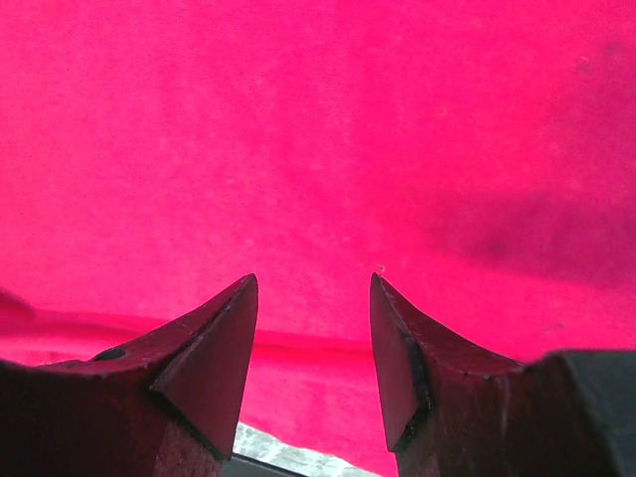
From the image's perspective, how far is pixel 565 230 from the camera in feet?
0.550

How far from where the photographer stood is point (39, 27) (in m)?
0.204

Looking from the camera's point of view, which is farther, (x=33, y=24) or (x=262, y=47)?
(x=33, y=24)

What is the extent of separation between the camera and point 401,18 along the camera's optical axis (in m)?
0.155

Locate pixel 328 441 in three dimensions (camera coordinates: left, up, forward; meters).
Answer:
(-0.001, -0.139, 0.263)

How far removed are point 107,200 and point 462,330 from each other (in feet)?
0.719

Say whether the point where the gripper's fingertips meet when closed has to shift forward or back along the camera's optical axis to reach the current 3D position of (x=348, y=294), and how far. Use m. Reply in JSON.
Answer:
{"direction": "forward", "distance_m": 0.064}

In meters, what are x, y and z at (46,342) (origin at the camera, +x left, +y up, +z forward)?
(0.219, -0.082, 0.301)

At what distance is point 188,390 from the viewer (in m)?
0.077

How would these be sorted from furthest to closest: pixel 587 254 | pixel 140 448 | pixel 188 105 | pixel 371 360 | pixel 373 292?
pixel 371 360
pixel 188 105
pixel 587 254
pixel 373 292
pixel 140 448

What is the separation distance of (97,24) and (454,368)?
0.747 ft

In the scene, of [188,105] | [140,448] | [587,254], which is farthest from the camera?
[188,105]

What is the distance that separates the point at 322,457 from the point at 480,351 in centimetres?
23.7

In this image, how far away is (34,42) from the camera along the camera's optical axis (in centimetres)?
20.8

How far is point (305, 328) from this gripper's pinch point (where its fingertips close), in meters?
0.089

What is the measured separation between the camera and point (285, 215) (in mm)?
205

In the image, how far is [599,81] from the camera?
144 millimetres

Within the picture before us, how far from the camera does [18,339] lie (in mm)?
310

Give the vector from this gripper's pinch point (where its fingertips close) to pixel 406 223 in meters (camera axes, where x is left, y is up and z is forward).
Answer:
(-0.044, 0.025, 0.038)

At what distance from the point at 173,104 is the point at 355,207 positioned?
0.107 meters

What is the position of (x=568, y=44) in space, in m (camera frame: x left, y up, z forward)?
(-0.090, 0.071, 0.142)

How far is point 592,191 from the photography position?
0.159m

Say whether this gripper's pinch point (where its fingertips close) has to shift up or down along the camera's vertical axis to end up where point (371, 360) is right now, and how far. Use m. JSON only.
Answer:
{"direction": "down", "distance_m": 0.053}

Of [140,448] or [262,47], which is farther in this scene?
[262,47]

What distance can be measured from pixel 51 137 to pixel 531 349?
0.294 metres

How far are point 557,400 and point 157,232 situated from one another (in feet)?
0.776

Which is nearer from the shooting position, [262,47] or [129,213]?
[262,47]
